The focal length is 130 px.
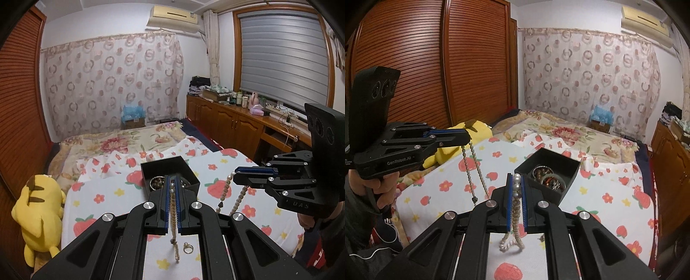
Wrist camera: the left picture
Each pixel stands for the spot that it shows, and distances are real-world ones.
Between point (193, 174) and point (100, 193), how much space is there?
0.904ft

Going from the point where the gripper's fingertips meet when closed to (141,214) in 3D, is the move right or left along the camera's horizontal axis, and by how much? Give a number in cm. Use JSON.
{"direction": "left", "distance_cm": 1.9}

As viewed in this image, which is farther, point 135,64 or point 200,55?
point 200,55

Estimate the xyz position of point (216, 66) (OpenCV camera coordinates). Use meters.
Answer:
(0.734, -1.349, 1.835)

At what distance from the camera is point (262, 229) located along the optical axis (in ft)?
0.750

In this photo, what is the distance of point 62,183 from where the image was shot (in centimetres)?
58.8

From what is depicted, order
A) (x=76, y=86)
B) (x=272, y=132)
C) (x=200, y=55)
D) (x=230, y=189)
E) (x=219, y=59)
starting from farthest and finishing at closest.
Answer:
(x=200, y=55) > (x=219, y=59) > (x=76, y=86) > (x=272, y=132) > (x=230, y=189)

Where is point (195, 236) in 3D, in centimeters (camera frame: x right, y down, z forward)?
(5.1, 19.9, 24.1)

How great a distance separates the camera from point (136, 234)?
0.055 meters

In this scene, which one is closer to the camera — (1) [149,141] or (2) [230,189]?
(2) [230,189]

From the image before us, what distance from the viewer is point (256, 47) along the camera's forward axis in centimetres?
119.9

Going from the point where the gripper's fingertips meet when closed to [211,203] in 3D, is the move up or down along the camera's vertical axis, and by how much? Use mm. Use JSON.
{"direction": "down", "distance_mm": 117}

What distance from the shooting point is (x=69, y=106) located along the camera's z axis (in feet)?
4.982

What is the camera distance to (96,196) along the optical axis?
0.321 metres

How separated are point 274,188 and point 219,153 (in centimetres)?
43.6

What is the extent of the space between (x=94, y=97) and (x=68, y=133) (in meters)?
0.765

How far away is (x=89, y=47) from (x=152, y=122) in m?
1.700

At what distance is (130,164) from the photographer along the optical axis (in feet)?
2.849

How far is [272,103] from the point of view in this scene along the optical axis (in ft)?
4.377

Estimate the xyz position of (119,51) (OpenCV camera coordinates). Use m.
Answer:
(-0.788, -1.424, 1.494)

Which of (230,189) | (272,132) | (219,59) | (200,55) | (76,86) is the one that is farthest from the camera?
(200,55)

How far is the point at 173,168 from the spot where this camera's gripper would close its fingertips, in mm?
291

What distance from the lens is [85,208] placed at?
28.0cm

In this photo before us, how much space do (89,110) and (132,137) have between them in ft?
3.555

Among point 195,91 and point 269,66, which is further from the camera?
point 195,91

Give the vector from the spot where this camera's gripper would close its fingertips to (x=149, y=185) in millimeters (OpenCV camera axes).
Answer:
(-67, 78, 245)

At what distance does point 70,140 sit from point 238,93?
7.355 feet
